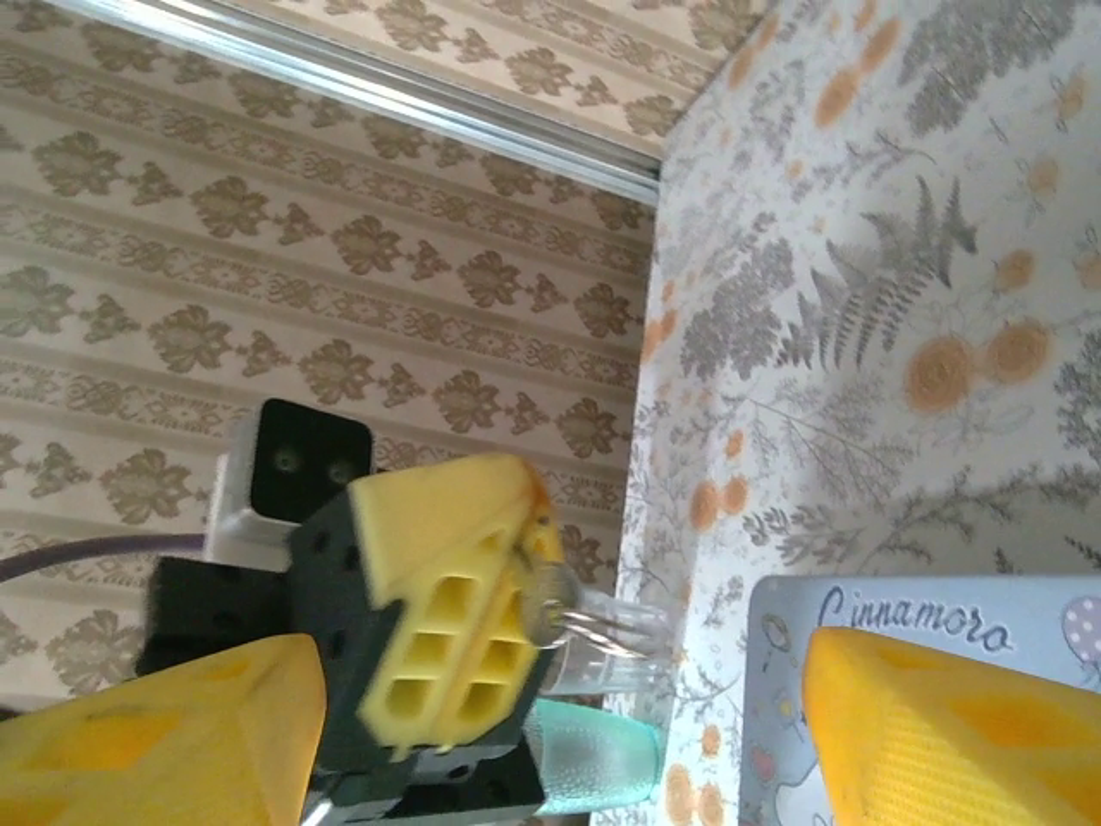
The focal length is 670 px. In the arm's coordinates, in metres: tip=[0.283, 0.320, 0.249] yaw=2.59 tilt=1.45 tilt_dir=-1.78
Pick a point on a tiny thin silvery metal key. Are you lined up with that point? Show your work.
Tiny thin silvery metal key: pixel (551, 594)
Going straight down, the gripper lands: right of the picture
Offset right in the picture ≈ -0.037 m
Offset up in the picture ≈ 0.033 m
Picture right, in the arm's axes = (cos(yaw), sin(yaw)) = (cos(2.59), sin(2.59)) = (-0.852, 0.524)
Picture up, in the arm's axes = (-sin(yaw), cos(yaw)) = (-0.524, -0.852)
Move = offset right × picture right + offset up × picture up = -0.037 × (-0.852, 0.524) + 0.033 × (-0.524, -0.852) = (0.014, -0.048) m
Target = tip + move = (0.283, 0.320) + (0.014, -0.048) = (0.297, 0.272) m
Length of the move = √(0.014² + (-0.048)²) = 0.050 m
Lined up (within 0.02 m)? 0.050 ≥ 0.02, so no
